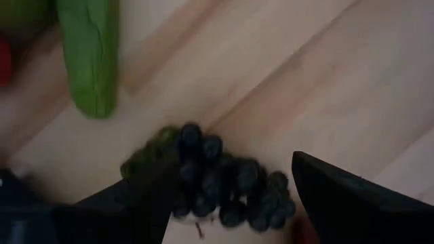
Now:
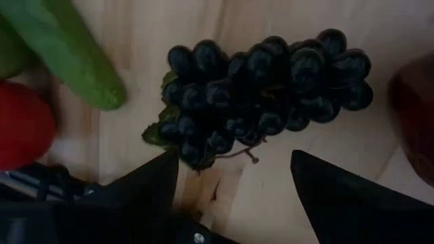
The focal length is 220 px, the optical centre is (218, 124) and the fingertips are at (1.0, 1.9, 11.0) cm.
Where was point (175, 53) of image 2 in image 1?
[192, 130]
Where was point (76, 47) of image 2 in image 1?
[104, 54]
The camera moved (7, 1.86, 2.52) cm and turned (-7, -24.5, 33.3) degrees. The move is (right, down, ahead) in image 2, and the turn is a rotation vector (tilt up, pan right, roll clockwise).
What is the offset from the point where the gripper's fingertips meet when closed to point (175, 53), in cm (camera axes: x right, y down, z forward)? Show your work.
In image 1: (192, 130)
Lens distortion: small
Without the rotation = (192, 130) rotated by (7, 24.5, -33.3) degrees = (283, 90)
Parallax in x = 283 - 175 = 108 px
Pixels from centre = 283 - 218 = 65 px
Depth = (focal length × move right - pixels from centre × move ahead) / parallax = (220 × 7 - 65 × 2.52) / 108 = (1540 - 163.8) / 108 = 1376.2 / 108 = 12.7 cm
Right of the camera = (x - centre x) × depth / focal length = (175 - 218) × 12.7 / 220 = -2.5 cm
Down from the camera = (y - centre y) × depth / focal length = (53 - 124) × 12.7 / 220 = -4.1 cm
Offset = (right, down, depth) - fingertips = (-2.5, -4.1, 12.7) - (1.0, 1.9, 11.0) = (-3.5, -6.0, 1.7) cm
Would closing now pinch that exact spot? no
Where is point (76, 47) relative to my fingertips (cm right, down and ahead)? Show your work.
In image 1: (104, 54)
Lens distortion: small
Without the rotation = (104, 54) rotated by (7, 24.5, -33.3) degrees = (177, 79)
Parallax in x = 177 - 76 = 101 px
Pixels from centre = 177 - 218 = -41 px
Depth = (focal length × move right - pixels from centre × move ahead) / parallax = (220 × 7 - (-41) × 2.52) / 101 = (1540 - (-103.32)) / 101 = 1643.32 / 101 = 16.3 cm
Right of the camera = (x - centre x) × depth / focal length = (76 - 218) × 16.3 / 220 = -10.5 cm
Down from the camera = (y - centre y) × depth / focal length = (47 - 124) × 16.3 / 220 = -5.7 cm
Offset = (right, down, depth) - fingertips = (-10.5, -5.7, 16.3) - (1.0, 1.9, 11.0) = (-11.5, -7.6, 5.3) cm
Would closing now pinch that exact spot? no
